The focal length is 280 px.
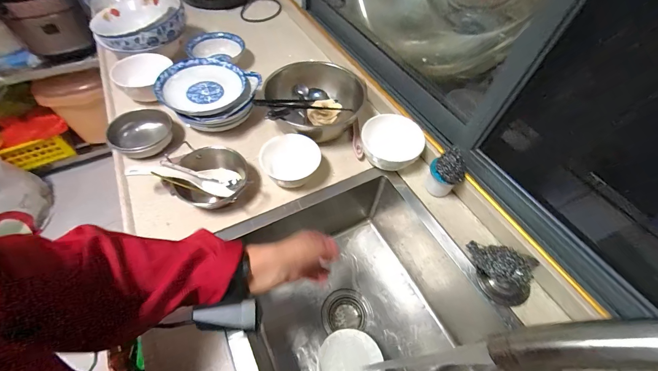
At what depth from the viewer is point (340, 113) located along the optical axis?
68.4 cm

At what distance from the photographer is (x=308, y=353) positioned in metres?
0.555

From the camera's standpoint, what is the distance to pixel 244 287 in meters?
0.342

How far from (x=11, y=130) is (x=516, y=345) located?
1946mm

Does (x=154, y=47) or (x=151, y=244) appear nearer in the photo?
(x=151, y=244)

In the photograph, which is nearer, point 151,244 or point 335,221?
point 151,244

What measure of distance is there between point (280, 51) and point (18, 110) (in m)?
1.308

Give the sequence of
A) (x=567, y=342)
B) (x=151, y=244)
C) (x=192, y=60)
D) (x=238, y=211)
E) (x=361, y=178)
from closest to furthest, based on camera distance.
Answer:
(x=567, y=342) → (x=151, y=244) → (x=238, y=211) → (x=361, y=178) → (x=192, y=60)

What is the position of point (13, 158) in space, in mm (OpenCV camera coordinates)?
(-1504, -128, 1318)

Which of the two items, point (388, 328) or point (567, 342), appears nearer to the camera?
point (567, 342)

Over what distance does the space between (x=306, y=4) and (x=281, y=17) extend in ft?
0.427

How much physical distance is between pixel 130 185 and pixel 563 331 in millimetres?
641

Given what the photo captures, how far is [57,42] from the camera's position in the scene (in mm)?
1116

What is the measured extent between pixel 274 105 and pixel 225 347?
445 millimetres

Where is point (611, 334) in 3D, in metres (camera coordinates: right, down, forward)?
(0.142, 0.075, 0.139)

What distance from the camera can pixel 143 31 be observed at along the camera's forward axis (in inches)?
26.24

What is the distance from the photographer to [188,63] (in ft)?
2.121

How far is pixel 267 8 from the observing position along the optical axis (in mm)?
988

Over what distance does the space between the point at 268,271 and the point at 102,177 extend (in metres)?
1.866

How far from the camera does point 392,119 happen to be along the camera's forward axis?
1.937ft

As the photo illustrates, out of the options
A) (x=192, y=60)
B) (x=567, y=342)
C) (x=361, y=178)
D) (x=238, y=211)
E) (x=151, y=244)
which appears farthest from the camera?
(x=192, y=60)

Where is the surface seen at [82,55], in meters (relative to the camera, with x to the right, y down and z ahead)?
(-1.027, -0.542, 1.152)

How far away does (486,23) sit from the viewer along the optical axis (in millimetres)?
854
